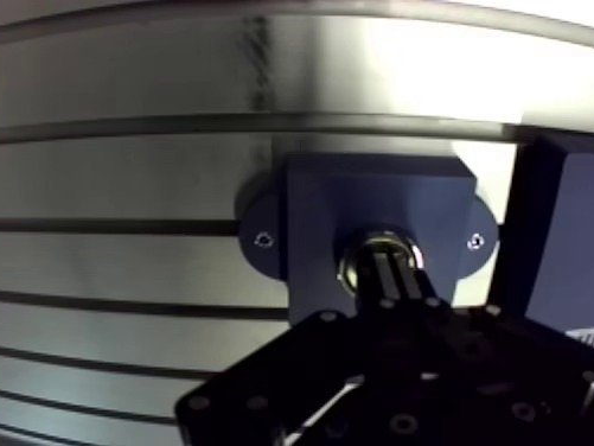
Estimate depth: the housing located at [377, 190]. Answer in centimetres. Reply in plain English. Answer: I'd say 17.3 cm.
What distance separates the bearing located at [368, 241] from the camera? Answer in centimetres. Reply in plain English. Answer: Roughly 17.6 cm.
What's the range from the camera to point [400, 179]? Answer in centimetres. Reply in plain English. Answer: Maybe 17.0 cm.
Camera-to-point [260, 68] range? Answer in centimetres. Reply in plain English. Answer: Roughly 17.5 cm from the viewpoint.
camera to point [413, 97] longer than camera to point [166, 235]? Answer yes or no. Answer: No
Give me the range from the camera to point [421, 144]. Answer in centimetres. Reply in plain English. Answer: The depth is 18.8 cm.
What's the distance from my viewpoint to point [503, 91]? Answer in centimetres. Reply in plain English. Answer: Somewhere near 17.5 cm.
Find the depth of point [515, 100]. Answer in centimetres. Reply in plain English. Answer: About 17.6 cm.
